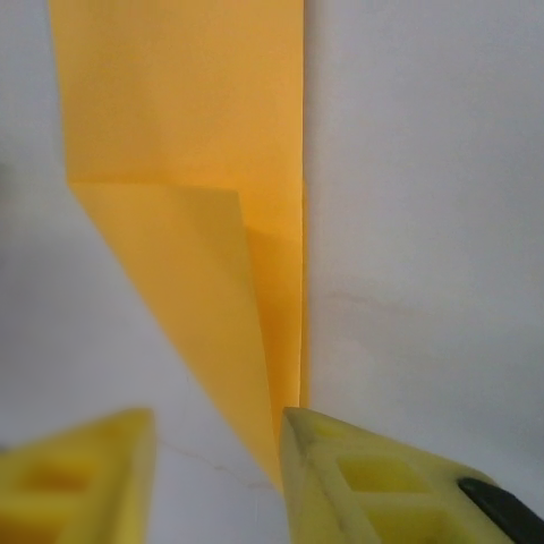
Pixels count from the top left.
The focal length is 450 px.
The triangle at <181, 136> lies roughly 0.086 metres from the fingertips.
